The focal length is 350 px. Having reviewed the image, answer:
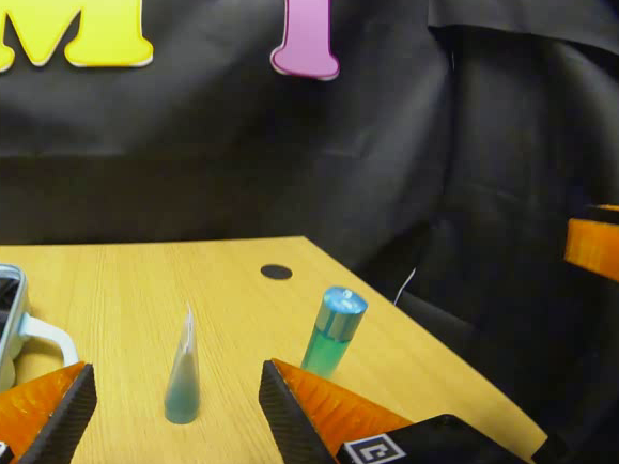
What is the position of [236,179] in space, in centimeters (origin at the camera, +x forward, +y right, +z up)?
(59.8, -12.9, 10.9)

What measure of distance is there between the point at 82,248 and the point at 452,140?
86.3cm

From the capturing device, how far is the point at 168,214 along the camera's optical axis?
1.824 feet

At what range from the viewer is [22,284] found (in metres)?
0.247

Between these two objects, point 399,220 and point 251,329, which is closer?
point 251,329

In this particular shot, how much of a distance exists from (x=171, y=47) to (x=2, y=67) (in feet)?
0.938

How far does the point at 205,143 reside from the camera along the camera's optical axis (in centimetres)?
53.8

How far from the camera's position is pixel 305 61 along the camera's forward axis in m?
0.570

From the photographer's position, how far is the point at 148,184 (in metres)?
0.513

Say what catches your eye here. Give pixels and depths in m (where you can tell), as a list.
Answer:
- blue cap (333, 331): 0.246 m
- slim blue-green tube (182, 370)

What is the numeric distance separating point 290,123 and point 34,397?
0.614m

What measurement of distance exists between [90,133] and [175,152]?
0.148 metres

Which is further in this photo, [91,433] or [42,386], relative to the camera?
[91,433]

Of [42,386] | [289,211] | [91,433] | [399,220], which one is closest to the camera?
[42,386]

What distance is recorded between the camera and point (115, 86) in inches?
16.56

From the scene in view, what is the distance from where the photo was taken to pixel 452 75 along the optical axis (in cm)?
75.7

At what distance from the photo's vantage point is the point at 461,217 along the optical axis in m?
0.763

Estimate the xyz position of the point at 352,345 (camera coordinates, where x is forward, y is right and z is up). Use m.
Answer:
(0.394, 0.060, -0.153)
